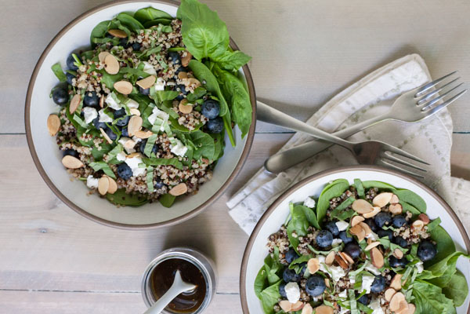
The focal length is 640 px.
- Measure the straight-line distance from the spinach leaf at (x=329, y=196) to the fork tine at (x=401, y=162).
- Approx. 76 mm.
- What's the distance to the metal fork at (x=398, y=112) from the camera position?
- Approx. 601 mm.
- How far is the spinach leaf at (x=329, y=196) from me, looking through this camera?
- Approx. 567 mm.
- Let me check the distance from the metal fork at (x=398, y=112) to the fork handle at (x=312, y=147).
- Approx. 86 mm.
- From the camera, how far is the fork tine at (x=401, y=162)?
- Approx. 584 mm.
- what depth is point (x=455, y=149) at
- Approx. 617 mm.
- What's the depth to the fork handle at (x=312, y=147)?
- Approx. 603 mm.
